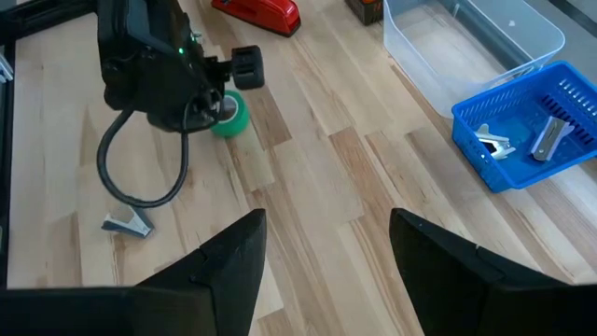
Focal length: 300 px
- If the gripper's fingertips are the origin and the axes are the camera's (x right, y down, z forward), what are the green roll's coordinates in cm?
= (-10.7, -7.9, 30.5)
